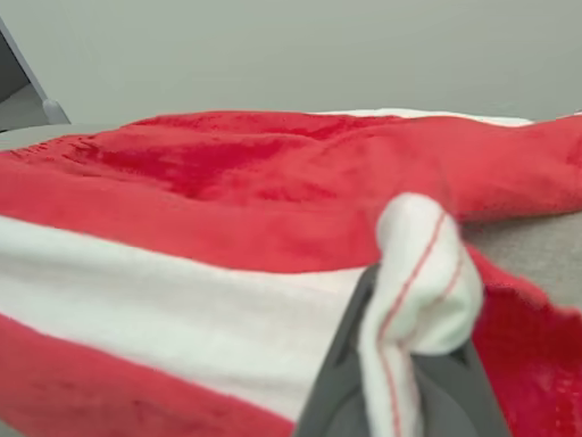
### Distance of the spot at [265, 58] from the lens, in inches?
30.4in

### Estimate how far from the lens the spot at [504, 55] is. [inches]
22.3in

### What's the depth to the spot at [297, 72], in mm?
752mm

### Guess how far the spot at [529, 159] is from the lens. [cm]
22.9cm

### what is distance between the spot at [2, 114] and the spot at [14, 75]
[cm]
25.2cm

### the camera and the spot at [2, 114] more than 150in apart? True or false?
false

